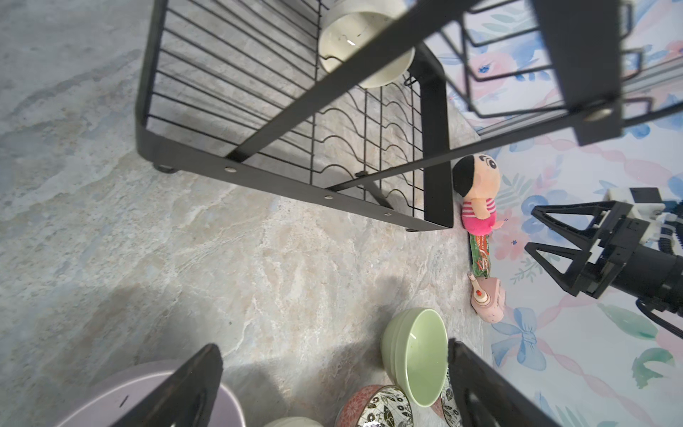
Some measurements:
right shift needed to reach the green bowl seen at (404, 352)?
yep

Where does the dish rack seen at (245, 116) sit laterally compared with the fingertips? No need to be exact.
95 mm left

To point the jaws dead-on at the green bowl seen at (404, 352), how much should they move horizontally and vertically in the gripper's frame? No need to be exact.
83 mm right, 183 mm down

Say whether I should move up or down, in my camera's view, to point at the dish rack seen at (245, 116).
up

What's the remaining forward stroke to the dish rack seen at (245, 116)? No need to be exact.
204 mm

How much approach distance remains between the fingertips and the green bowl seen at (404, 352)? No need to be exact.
130 mm

